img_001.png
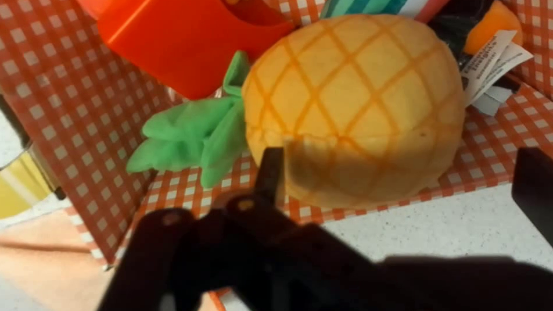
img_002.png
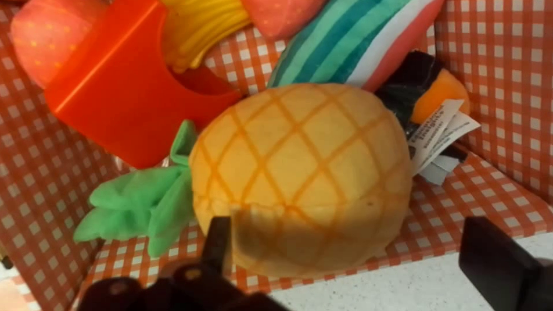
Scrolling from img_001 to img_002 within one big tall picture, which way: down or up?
up
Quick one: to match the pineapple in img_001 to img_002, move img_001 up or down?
down
